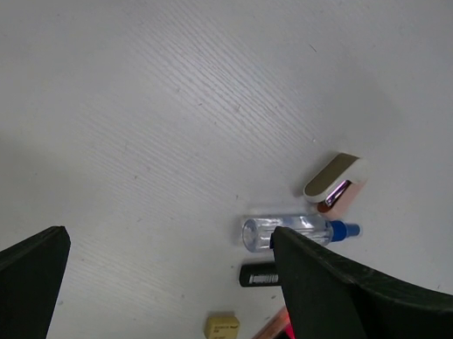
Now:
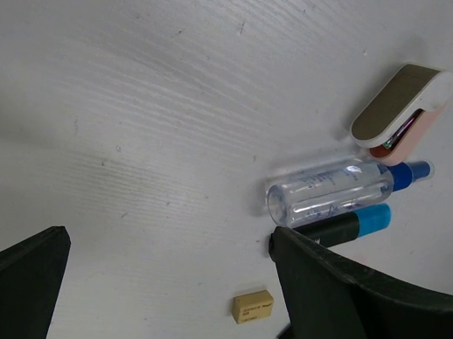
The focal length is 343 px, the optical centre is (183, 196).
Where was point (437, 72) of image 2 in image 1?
[358, 158]
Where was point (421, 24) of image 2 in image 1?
[348, 129]
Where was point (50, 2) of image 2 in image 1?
[131, 73]
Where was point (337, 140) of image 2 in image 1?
[294, 196]
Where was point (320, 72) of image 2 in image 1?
[284, 147]
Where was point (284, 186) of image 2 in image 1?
[256, 220]
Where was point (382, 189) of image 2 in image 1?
[325, 236]
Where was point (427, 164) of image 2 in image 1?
[358, 226]
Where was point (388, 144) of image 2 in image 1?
[329, 203]
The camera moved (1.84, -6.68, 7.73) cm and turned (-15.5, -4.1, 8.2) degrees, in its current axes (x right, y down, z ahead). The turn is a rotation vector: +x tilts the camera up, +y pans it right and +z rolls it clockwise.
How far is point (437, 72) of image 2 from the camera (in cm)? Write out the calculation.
Match in image 1: (358, 158)
Lens distortion: small
Without the rotation = (358, 158) rotated by (15.5, 4.1, -8.2) degrees = (391, 24)
Disparity in y = 24 − 72 = -48 px
Pixels from centre = 24 − 196 = -172 px
Depth = (focal length × move down − pixels from centre × move ahead) / disparity = (343 × (-6.68) − (-172) × 7.73) / (-48) = (-2291.24 − (-1329.56)) / (-48) = -961.68 / (-48) = 20.0 cm
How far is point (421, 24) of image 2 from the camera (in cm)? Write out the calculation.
Match in image 1: (348, 129)
Lens distortion: small
Without the rotation = (348, 129) rotated by (15.5, 4.1, -8.2) degrees = (380, -10)
Disparity in x = 380 − 421 = -41 px
Pixels from centre = 380 − 183 = 197 px
Depth = (focal length × move right − pixels from centre × move ahead) / disparity = (343 × 1.84 − 197 × 7.73) / (-41) = (631.12 − 1522.81) / (-41) = -891.69 / (-41) = 21.7 cm
